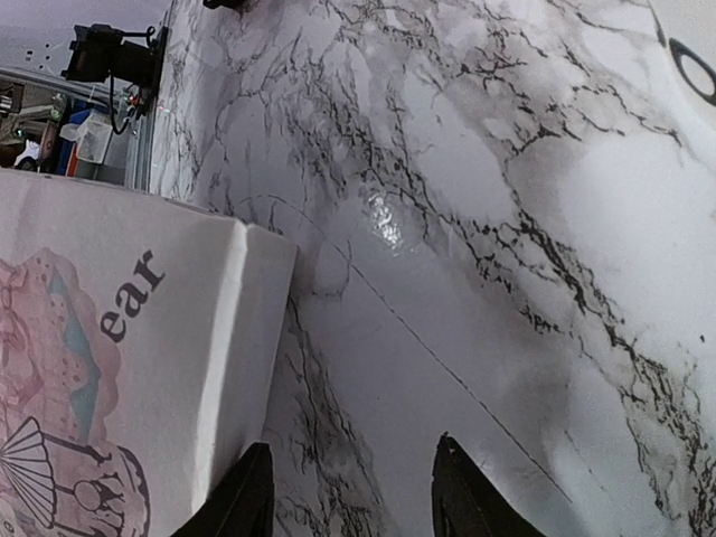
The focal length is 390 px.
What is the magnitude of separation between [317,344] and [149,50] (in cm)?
57.8

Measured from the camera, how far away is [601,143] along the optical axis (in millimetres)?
89

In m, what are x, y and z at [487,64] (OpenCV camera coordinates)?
(0.049, -0.071, 0.117)

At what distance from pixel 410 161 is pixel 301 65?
0.11 meters

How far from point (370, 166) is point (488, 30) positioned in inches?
2.79

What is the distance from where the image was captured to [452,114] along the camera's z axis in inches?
4.92

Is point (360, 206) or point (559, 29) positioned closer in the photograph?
point (559, 29)

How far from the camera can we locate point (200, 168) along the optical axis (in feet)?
0.89

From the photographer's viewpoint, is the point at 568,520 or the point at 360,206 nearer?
the point at 568,520

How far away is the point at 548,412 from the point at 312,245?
115 millimetres

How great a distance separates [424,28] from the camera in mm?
138

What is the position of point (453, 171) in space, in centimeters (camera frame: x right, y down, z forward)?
(3.5, -3.1, 12.3)

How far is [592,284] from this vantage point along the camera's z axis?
0.09 metres

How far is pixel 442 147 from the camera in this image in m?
0.13

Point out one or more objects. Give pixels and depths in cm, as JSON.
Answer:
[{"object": "marble table", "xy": [503, 224], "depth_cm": 10.8}]

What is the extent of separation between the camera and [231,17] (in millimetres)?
301

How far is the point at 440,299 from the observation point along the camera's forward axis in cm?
12.1

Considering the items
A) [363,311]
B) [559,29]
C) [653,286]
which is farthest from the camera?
[363,311]
